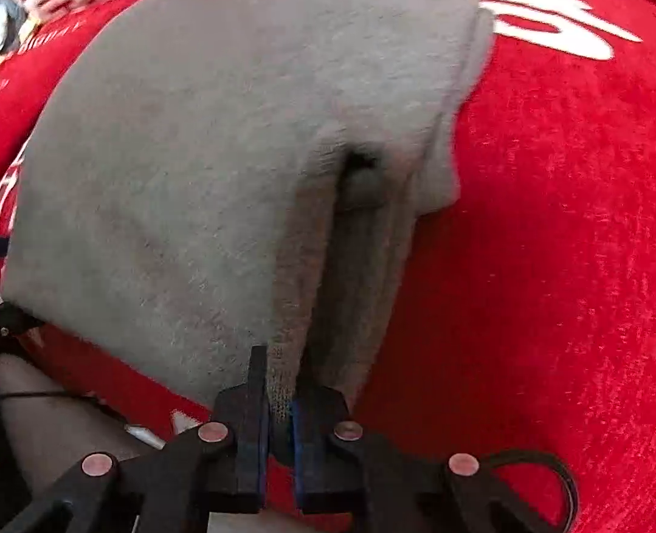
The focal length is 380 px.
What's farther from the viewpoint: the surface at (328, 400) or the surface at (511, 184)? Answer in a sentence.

It's the surface at (511, 184).

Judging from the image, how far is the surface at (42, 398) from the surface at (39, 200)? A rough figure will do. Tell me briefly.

Around 0.17 metres, point to point.

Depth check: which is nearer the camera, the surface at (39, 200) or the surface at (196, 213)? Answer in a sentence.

The nearer one is the surface at (196, 213).

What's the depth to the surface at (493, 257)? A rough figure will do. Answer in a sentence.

Its depth is about 0.13 metres.

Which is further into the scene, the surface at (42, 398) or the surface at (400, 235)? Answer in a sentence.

I think the surface at (42, 398).

